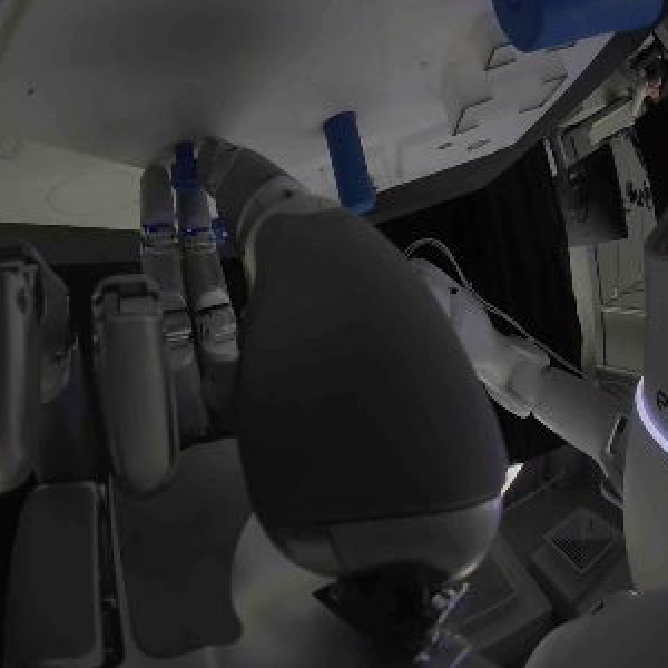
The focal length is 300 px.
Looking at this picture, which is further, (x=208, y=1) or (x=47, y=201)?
(x=47, y=201)

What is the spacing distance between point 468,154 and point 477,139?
0.051m

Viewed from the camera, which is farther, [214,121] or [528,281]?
[528,281]

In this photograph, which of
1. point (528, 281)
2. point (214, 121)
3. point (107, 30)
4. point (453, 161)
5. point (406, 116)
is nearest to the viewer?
point (107, 30)

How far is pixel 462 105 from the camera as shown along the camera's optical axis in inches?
5.50

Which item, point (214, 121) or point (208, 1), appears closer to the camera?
point (208, 1)

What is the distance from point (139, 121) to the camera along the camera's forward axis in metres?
0.081

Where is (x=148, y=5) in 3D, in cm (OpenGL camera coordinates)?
(-4.0, 6.0, -4.1)

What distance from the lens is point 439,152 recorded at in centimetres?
25.8

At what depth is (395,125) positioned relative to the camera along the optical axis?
0.574 ft

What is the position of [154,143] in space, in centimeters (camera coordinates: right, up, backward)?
(-7.3, 6.3, -9.8)

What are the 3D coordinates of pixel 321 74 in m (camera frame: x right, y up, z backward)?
(-0.001, 0.078, -0.096)

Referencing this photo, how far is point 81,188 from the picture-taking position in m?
0.115

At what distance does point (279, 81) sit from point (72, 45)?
71 millimetres

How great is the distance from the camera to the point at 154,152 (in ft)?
0.345

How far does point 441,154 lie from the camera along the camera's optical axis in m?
0.265

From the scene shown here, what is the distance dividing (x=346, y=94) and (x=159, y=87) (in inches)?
3.19

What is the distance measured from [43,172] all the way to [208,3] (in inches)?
4.38

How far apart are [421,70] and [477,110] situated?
4.8 centimetres

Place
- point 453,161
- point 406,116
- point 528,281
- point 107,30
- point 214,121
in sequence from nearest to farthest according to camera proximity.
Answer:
point 107,30 → point 214,121 → point 406,116 → point 453,161 → point 528,281

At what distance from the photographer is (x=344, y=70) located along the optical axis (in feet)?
0.319

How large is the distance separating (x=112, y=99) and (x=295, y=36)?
6.2 cm

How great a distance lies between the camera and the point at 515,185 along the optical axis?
1.318 metres
